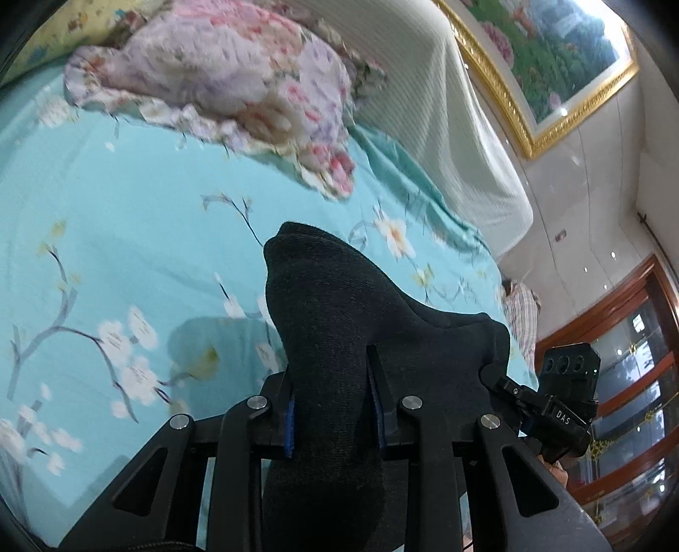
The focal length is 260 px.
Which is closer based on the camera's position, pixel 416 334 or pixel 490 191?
pixel 416 334

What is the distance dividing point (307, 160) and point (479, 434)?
1.207ft

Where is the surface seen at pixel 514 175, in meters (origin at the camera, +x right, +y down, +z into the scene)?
(0.621, -0.376, 0.680)

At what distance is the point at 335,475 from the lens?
7.7cm

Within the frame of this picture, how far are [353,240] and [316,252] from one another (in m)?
0.243

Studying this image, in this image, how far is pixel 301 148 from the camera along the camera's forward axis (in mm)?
329

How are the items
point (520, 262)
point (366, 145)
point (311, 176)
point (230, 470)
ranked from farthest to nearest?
1. point (520, 262)
2. point (366, 145)
3. point (311, 176)
4. point (230, 470)

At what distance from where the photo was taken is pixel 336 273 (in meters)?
0.114

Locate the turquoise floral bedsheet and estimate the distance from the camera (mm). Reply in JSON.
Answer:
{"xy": [127, 238], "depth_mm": 146}

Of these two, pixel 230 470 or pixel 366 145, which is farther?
pixel 366 145

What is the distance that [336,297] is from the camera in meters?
0.109

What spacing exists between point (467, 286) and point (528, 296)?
133.0 centimetres

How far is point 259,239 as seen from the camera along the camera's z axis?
23.8 cm

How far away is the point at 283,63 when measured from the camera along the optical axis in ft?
0.836

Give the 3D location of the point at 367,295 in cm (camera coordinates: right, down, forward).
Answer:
(1.6, 0.5, 12.0)

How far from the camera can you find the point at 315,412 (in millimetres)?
86

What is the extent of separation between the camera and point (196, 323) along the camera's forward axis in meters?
0.160

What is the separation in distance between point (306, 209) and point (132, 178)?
20.1cm

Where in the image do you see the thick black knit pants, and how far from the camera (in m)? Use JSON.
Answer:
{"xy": [340, 323], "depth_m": 0.105}
